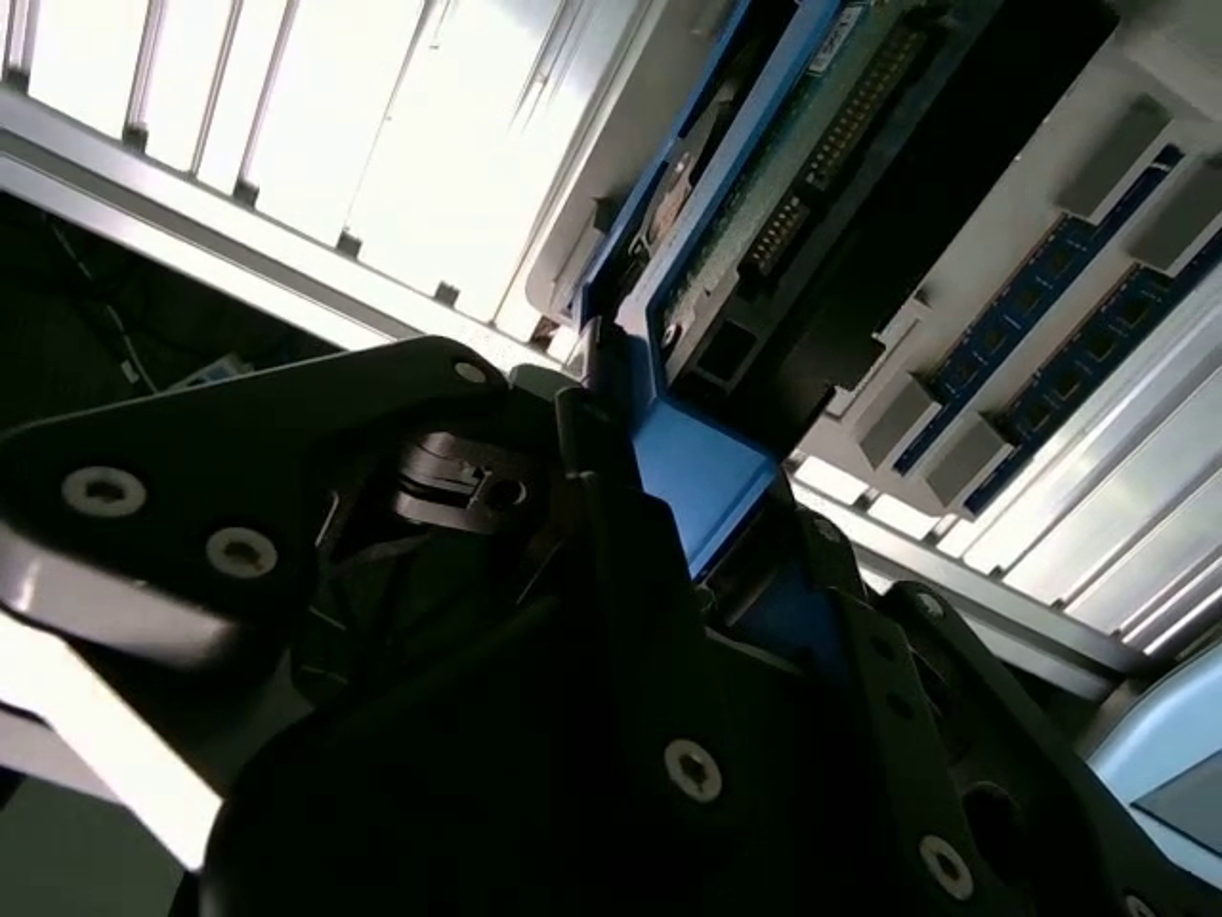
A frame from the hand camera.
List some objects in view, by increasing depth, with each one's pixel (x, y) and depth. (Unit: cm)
- blue RAM module: [1072, 243], 25.5 cm
- blue RAM module: [1144, 297], 26.3 cm
- light blue plastic object: [1177, 725], 35.3 cm

